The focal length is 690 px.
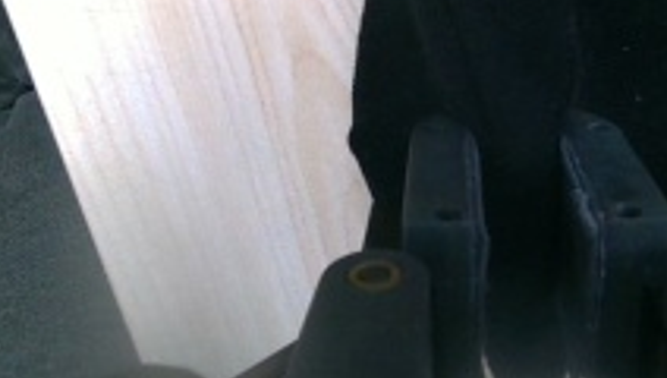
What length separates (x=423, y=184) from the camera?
8.6cm

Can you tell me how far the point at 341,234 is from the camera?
186 mm

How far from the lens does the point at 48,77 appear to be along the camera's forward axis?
201mm

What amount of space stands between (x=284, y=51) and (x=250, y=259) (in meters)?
0.056

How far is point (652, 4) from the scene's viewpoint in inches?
5.51

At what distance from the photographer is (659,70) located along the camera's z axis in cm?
14.2

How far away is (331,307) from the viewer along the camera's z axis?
0.225 feet

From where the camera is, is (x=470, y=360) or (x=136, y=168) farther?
(x=136, y=168)

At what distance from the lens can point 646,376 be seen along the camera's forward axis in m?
0.076

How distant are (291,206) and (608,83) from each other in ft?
0.292

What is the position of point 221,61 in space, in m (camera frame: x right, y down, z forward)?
(-0.029, -0.035, 0.190)

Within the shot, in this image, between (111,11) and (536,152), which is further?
(111,11)

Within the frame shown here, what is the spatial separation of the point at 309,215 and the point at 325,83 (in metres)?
0.035

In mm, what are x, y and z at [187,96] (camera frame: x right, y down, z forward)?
(-39, -26, 193)

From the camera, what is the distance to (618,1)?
0.141m

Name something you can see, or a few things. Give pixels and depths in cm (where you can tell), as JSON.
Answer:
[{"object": "light wooden bench", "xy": [209, 33], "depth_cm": 19.0}, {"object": "black cloth", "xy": [542, 17]}]

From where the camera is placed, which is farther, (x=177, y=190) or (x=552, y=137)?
(x=177, y=190)

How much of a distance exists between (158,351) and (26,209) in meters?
0.113
